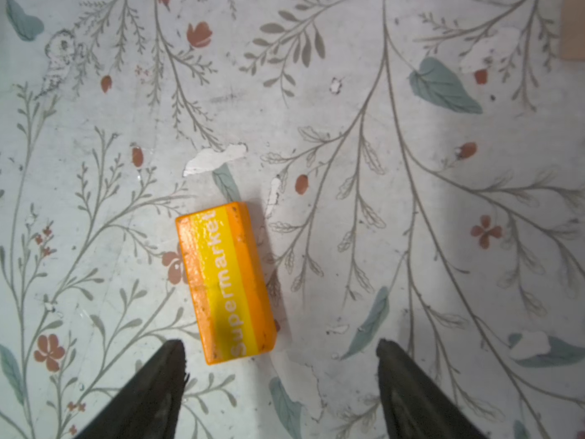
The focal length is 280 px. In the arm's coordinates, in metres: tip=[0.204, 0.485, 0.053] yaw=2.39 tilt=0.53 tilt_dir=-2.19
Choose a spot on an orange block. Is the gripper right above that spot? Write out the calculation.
Orange block: at (226, 283)
Spot straight below the gripper: (284, 322)
Gap right in the image ~ -0.023 m
Gap up in the image ~ 0.018 m
Image right, in the arm's axes = (cos(yaw), sin(yaw)) = (cos(2.39), sin(2.39)) = (-0.731, 0.683)
Image up, in the arm's axes = (-sin(yaw), cos(yaw)) = (-0.683, -0.731)
Move = gap right * image right + gap up * image up = -0.023 * (-0.731, 0.683) + 0.018 * (-0.683, -0.731) = (0.005, -0.029) m
Goal = tip + move = (0.204, 0.485) + (0.005, -0.029) = (0.209, 0.456) m
Distance to move = sqrt(0.005**2 + (-0.029)**2) = 0.029 m
Lined up (within 0.02 m)? 0.029 >= 0.02, so no
